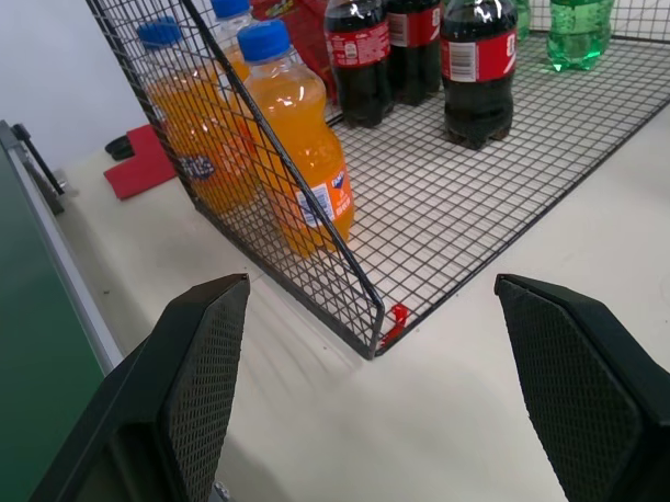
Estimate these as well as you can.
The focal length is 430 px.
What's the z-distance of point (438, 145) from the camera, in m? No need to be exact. 0.42 meters
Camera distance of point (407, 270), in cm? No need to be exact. 31 centimeters
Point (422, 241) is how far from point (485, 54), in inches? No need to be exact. 6 inches
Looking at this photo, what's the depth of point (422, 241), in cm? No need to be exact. 32 centimeters
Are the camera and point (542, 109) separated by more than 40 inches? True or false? False
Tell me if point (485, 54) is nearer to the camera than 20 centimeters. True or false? False
